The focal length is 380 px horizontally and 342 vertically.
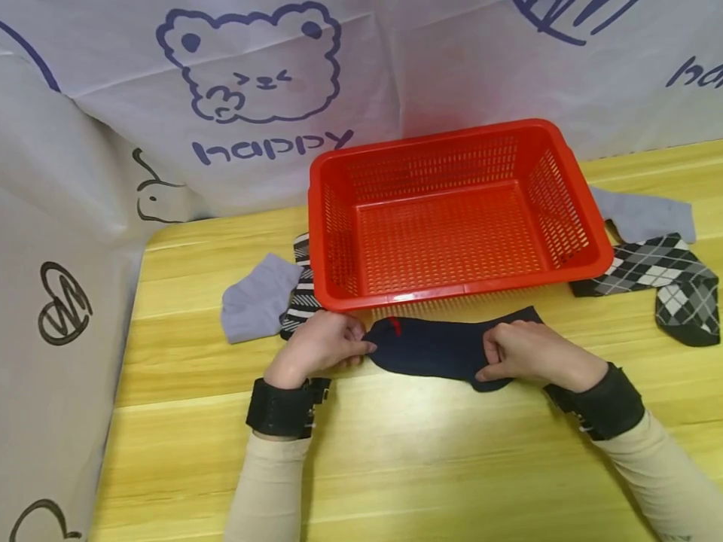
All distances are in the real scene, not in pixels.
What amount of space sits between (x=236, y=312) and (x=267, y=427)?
0.232 meters

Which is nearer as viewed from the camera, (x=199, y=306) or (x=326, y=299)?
(x=326, y=299)

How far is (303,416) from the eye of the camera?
397 millimetres

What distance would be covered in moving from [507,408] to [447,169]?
1.274 ft

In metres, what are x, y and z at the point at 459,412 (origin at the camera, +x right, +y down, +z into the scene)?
(0.122, 0.195, 0.463)

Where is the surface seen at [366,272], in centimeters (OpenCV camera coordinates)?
(0.8, 0.2, 57.0)

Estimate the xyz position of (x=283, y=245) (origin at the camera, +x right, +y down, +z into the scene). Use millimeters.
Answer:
(-125, -46, 630)

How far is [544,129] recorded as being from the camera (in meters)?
0.491

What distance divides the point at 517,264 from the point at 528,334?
165mm

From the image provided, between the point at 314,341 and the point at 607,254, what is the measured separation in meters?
0.348

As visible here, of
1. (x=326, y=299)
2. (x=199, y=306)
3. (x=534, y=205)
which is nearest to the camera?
(x=326, y=299)

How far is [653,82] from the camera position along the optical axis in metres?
0.438

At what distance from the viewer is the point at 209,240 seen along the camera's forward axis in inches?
26.35

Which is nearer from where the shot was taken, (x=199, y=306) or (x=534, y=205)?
(x=534, y=205)

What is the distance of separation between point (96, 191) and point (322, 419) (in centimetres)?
44.1

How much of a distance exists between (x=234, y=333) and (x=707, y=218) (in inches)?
27.54

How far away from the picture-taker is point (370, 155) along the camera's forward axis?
1.777 ft

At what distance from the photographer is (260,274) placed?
0.598m

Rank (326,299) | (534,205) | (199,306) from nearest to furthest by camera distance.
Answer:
(326,299) → (534,205) → (199,306)

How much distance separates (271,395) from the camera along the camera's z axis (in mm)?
384

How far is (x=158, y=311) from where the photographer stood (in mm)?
609

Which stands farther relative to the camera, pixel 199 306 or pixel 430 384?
pixel 199 306

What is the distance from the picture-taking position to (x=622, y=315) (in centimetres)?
47.1
